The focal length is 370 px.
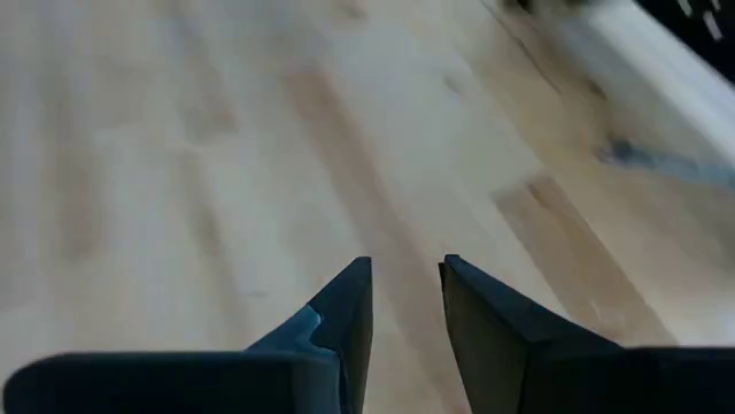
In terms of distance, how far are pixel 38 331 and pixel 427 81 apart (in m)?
0.295

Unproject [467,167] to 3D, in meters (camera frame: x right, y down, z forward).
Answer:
(0.062, -0.028, 0.246)

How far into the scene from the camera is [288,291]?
0.219 meters

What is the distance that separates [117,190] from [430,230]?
21.0 centimetres

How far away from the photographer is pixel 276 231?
0.234 meters

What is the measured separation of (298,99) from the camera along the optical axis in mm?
273

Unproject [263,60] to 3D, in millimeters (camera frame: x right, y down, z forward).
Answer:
(-87, -116, 289)

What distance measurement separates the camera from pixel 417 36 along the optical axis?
29.2 centimetres

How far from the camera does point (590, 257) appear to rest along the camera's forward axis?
221 mm

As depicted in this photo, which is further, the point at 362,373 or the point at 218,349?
the point at 218,349

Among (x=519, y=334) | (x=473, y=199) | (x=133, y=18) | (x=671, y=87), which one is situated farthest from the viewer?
(x=133, y=18)

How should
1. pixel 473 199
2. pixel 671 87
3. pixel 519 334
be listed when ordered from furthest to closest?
pixel 671 87 → pixel 473 199 → pixel 519 334

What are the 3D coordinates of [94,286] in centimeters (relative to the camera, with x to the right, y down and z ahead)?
(-17.1, 4.7, 22.5)

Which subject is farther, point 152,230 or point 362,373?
point 152,230

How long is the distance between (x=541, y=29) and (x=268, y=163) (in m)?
0.235

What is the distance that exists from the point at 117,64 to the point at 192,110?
3.33 inches

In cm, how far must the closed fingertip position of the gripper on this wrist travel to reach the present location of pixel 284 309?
12.9

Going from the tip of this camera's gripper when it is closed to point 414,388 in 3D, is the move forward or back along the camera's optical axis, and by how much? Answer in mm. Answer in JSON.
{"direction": "forward", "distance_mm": 88}

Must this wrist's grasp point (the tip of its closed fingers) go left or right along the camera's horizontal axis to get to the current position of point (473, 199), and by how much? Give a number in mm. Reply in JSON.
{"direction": "right", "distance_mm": 52}

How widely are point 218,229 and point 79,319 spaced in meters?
0.093

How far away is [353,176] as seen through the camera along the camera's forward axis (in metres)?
0.246

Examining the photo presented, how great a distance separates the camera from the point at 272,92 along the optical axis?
0.906ft

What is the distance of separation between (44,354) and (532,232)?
29.4 centimetres

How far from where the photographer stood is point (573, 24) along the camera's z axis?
11.47 inches

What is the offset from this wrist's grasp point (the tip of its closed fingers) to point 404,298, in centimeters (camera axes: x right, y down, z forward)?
(0.7, 3.3, 10.6)

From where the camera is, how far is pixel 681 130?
9.90 inches
